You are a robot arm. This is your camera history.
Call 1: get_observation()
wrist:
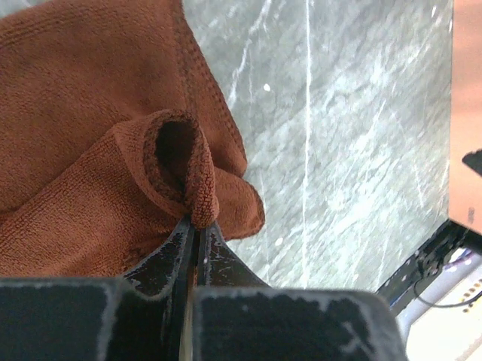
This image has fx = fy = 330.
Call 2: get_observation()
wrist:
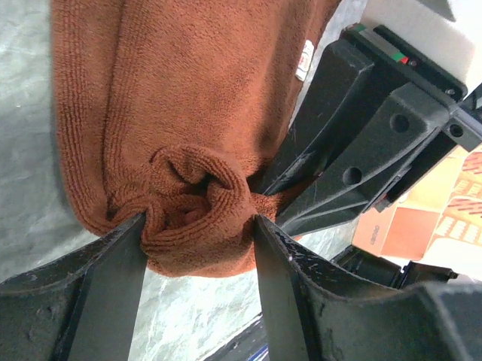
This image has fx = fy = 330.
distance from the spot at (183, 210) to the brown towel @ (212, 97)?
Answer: approx. 5.8 cm
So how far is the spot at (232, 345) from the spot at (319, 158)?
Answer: approx. 22.1 cm
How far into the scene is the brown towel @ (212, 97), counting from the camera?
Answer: approx. 16.2 cm
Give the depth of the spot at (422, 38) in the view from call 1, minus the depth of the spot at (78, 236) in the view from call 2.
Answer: 12.1 cm
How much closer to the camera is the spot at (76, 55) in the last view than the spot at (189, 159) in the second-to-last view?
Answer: 2.2 cm
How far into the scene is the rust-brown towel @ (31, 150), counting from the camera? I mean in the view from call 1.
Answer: approx. 13.4 cm
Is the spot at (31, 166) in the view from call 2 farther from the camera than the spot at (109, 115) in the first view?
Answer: no
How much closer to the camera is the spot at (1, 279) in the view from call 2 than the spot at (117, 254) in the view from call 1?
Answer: 4.0 cm
